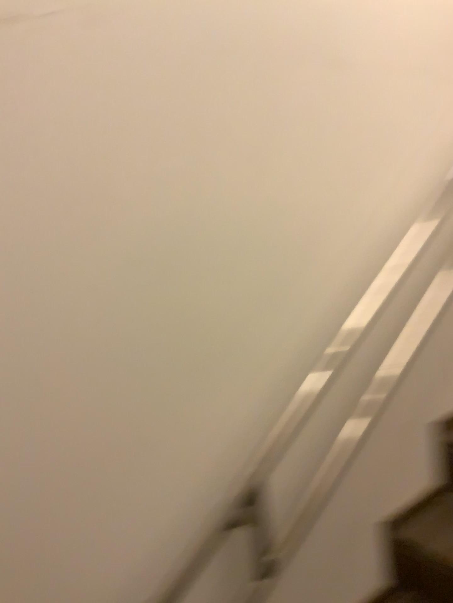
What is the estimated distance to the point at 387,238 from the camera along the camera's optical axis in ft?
4.23

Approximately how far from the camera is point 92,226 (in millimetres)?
844

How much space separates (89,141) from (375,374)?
880 millimetres

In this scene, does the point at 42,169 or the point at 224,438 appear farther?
the point at 224,438

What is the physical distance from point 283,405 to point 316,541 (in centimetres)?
35

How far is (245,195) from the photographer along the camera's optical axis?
3.36 feet

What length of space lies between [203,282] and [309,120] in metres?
0.46

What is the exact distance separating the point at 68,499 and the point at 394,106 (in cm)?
117

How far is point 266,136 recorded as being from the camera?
1050mm

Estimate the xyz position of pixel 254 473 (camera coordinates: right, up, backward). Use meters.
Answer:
(0.06, -0.38, -1.06)

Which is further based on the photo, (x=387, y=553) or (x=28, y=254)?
(x=387, y=553)

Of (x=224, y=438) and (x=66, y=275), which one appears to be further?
(x=224, y=438)

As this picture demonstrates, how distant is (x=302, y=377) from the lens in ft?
3.73

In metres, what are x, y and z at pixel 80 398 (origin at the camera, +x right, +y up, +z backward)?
(-0.24, -0.17, -0.84)

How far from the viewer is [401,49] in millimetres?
1288

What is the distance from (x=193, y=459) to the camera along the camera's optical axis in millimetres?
979

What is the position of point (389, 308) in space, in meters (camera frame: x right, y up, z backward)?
(0.42, -0.04, -1.29)

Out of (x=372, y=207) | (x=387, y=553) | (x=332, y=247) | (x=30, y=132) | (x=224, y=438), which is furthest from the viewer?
(x=387, y=553)

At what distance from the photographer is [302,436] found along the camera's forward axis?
3.74 ft

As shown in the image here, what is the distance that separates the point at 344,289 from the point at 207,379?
0.42 m

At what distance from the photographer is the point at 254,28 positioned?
102 centimetres

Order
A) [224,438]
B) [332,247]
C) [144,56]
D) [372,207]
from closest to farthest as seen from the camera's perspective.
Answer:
[144,56], [224,438], [332,247], [372,207]

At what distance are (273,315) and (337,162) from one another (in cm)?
40
